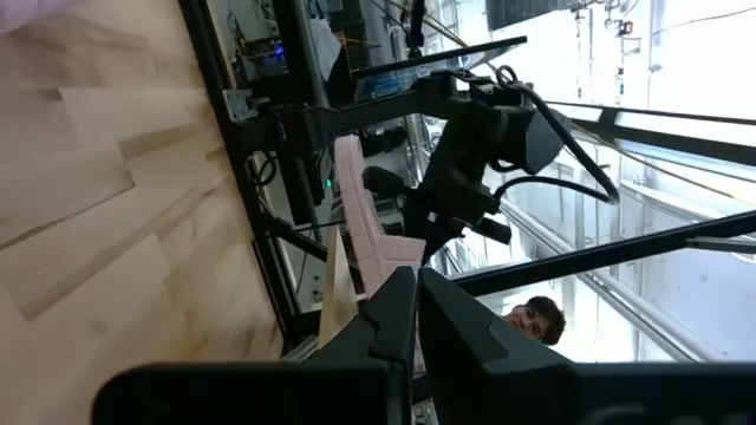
The pink slide located at (384,253) closer than 180 mm to the fingertips? Answer yes or no.
Answer: no
